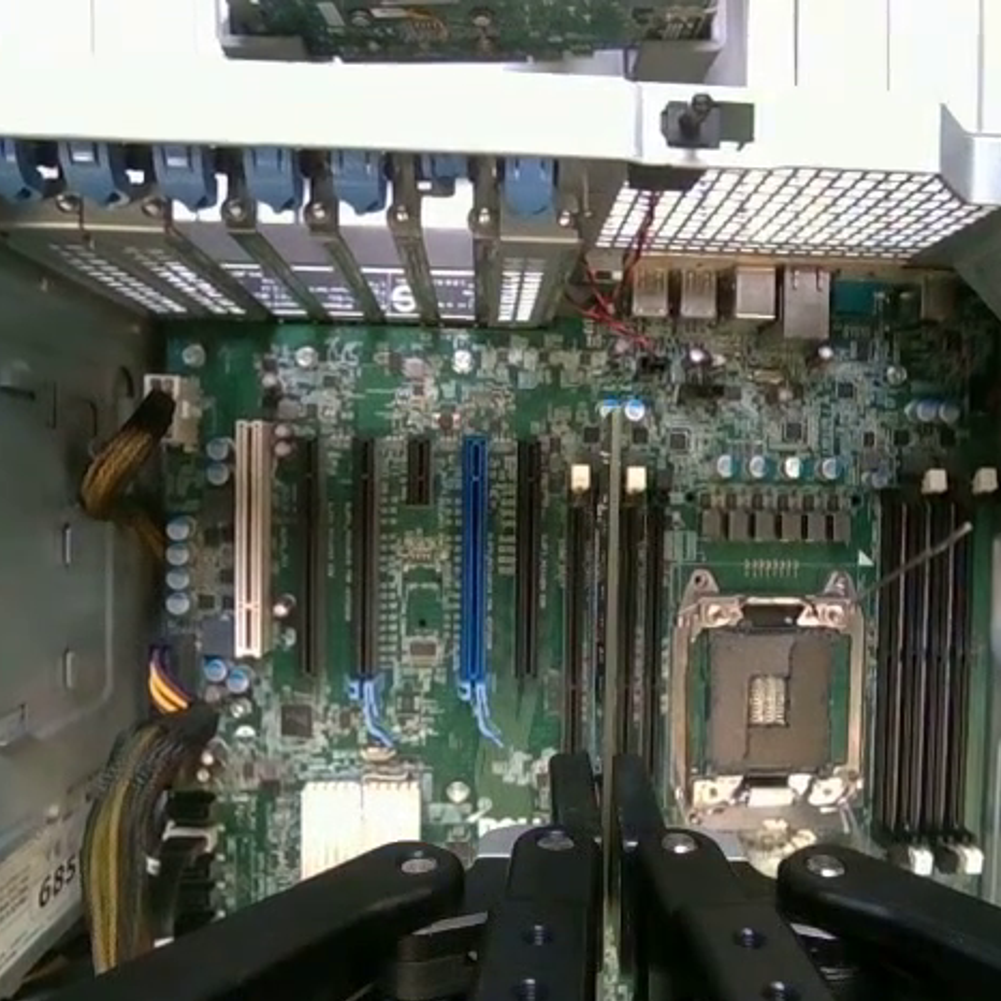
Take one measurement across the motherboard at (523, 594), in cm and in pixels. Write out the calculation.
Actual span ≈ 32.1 cm
Opposite edges: (164, 620), (985, 562)
Span in the image = √((985 − 164)² + (620 − 562)²) = 823 px
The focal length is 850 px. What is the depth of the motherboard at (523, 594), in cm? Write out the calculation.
Depth = focal length × actual span ÷ span in the image = 850 × 32.1 ÷ 823 = 33.2 cm
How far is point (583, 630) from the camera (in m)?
0.326
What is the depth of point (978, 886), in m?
0.340
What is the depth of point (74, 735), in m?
0.265
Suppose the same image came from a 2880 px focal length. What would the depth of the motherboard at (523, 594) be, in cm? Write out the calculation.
Depth = focal length × actual span ÷ span in the image = 2880 × 32.1 ÷ 823 = 112.3 cm
